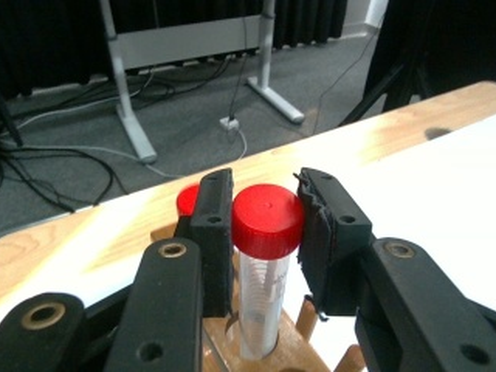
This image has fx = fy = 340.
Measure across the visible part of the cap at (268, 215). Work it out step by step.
Physical span ≈ 2.2 cm
Opposite edges: (268, 185), (268, 259)
Span in the image = 259 - 185 = 74 px
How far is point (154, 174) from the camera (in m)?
1.356
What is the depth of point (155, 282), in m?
0.060
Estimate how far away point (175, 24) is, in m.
1.826
